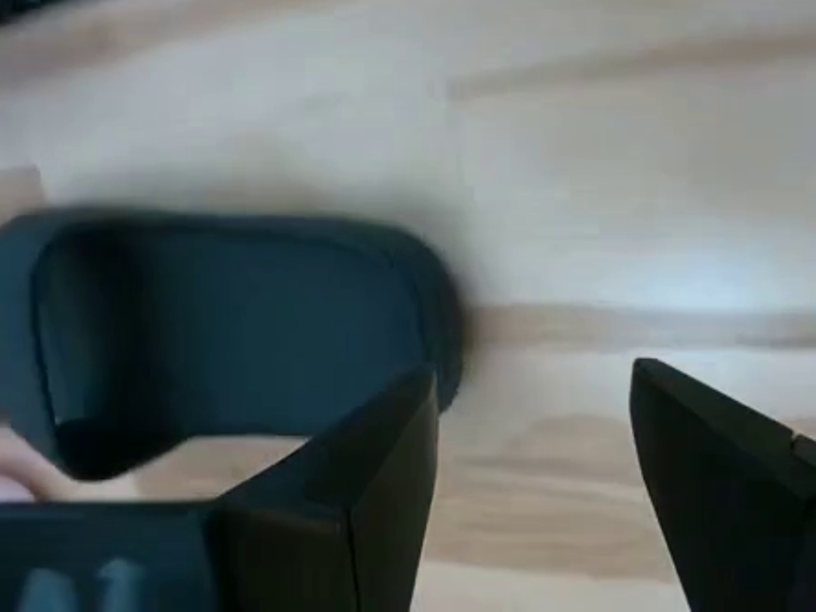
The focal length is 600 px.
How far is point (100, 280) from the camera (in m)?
0.25
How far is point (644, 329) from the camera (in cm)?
18.9
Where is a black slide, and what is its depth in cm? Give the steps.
Pixel: (160, 328)
Opposite edges: (186, 215), (232, 435)
Span in pixels = sqrt((232 - 186)**2 + (435 - 215)**2) = 225 px
Real span ~ 9.3 cm
Depth = focal length * real span / span in pixels = 600 * 9.3 / 225 = 24.8 cm
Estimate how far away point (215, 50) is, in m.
0.22
